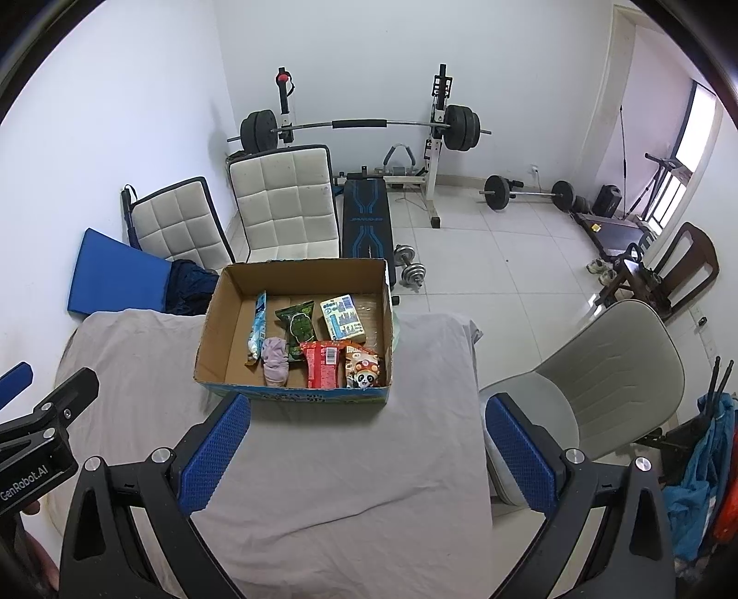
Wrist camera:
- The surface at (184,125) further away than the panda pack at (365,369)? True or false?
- True
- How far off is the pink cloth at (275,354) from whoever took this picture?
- Maybe 0.480 m.
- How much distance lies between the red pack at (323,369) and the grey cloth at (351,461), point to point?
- approx 0.166 m
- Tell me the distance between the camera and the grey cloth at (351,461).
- Looks like 0.427 m.
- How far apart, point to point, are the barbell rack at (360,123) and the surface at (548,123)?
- approx 1.520 m
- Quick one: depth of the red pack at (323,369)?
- It's roughly 0.476 m from the lens.
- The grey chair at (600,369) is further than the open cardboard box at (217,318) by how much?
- That's about 0.112 m.
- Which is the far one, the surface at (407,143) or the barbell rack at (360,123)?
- The surface at (407,143), it's more distant.
